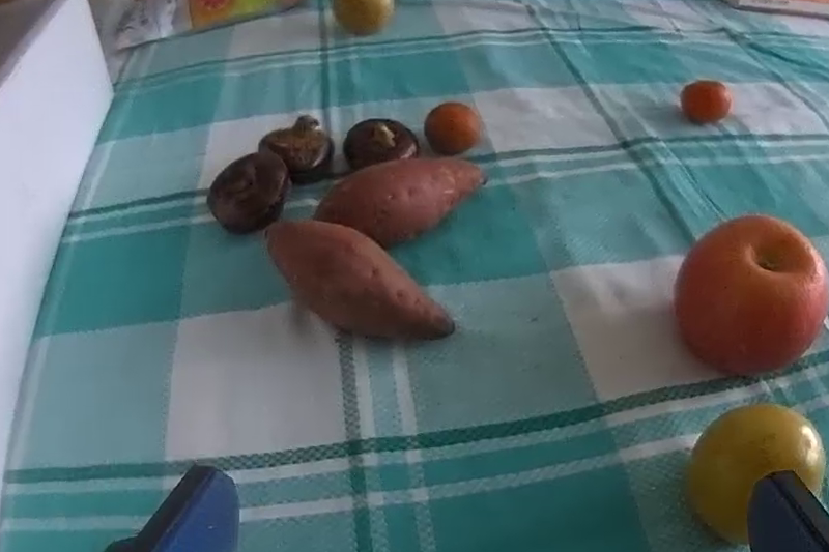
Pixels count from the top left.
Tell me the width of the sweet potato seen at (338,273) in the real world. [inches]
1.5 inches

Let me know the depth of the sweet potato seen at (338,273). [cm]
25.2 centimeters

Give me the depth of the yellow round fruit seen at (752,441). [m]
0.194 meters

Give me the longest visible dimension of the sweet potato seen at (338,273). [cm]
8.2 centimeters

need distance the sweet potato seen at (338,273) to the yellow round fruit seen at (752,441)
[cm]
16.8 centimeters

